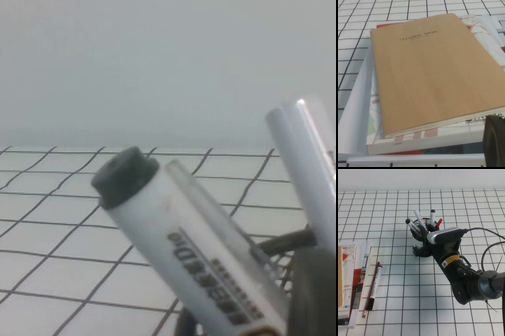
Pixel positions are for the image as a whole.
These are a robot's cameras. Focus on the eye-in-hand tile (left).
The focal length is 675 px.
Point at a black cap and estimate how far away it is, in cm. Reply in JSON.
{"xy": [125, 178], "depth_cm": 14.0}
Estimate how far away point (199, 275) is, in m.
0.145
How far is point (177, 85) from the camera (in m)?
0.546
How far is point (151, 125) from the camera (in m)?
0.572
